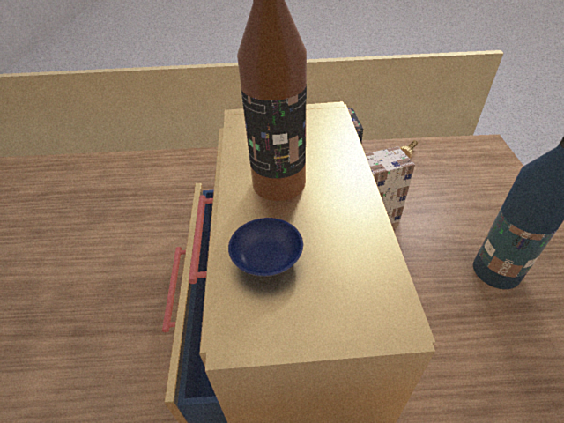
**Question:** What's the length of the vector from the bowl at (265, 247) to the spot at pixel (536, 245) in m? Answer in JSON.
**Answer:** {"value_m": 0.470}

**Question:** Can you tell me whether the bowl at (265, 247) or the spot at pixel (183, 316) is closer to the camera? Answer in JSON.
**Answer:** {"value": "bowl at (265, 247)"}

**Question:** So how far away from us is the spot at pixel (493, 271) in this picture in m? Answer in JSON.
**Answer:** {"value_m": 0.700}

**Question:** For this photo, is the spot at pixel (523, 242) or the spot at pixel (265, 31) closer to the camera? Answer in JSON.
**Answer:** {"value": "spot at pixel (265, 31)"}

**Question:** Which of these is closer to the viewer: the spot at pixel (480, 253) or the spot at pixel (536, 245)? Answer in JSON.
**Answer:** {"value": "spot at pixel (536, 245)"}

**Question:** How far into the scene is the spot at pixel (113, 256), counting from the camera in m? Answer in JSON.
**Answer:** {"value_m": 0.809}

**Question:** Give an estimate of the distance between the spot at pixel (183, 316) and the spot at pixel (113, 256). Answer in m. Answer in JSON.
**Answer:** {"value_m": 0.334}

